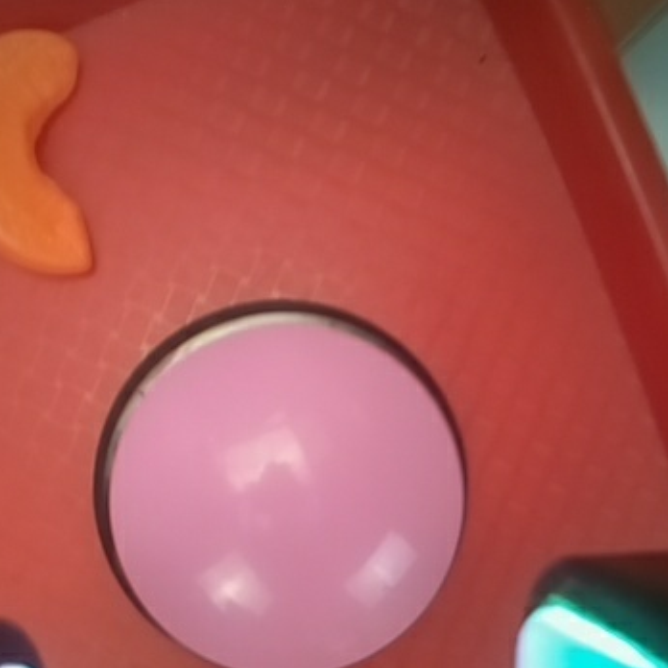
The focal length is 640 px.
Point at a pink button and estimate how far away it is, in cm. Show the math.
Pixel: (283, 494)
Edges: (155, 368), (411, 623)
Size in the image = sqrt((411 - 155)**2 + (623 - 368)**2) = 361 px
Real size ~ 7.2 cm
Distance = focal length * real size / size in the image = 640 * 7.2 / 361 = 12.8 cm
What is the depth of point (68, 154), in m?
0.154
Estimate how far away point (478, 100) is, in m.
0.158
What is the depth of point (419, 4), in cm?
15.7
